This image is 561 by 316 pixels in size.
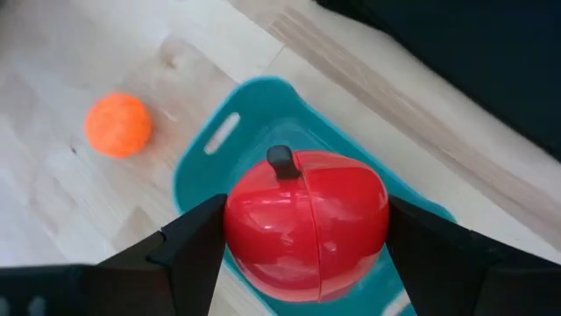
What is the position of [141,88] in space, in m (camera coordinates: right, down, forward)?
(-0.126, -0.065, 0.252)

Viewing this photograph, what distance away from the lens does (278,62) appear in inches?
8.59

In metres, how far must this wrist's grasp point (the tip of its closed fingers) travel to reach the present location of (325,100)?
0.118

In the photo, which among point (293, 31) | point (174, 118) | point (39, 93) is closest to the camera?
point (293, 31)

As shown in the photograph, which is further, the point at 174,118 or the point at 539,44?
the point at 174,118

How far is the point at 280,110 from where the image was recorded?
0.653 ft

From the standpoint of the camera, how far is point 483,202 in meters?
0.177

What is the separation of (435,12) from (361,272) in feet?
0.564

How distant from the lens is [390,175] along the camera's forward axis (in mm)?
158

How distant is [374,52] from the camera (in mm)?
199

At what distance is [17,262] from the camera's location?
0.280m

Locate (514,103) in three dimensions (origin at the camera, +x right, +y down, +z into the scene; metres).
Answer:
(0.138, -0.034, 0.168)

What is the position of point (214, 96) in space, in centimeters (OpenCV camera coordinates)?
(-5.6, -5.3, 23.2)

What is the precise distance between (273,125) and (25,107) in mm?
269

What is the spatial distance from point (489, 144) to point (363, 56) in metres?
0.100

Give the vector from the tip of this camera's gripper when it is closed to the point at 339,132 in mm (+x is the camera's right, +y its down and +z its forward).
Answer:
(24, -36, 61)

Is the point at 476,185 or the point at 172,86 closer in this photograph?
the point at 476,185

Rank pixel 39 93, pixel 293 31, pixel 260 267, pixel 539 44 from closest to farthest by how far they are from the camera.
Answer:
pixel 260 267 → pixel 539 44 → pixel 293 31 → pixel 39 93

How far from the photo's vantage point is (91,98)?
0.266 m

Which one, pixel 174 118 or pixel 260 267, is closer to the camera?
pixel 260 267

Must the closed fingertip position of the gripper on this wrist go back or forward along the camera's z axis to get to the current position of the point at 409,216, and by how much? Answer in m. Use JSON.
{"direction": "back", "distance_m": 0.023}

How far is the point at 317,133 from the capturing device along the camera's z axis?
202mm

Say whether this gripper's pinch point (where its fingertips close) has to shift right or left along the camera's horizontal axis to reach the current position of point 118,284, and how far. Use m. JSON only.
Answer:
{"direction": "left", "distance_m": 0.036}

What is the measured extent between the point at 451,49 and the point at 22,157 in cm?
39.1

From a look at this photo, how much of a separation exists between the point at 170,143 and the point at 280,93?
0.385 ft

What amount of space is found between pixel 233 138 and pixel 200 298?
132 millimetres

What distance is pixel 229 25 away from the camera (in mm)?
231
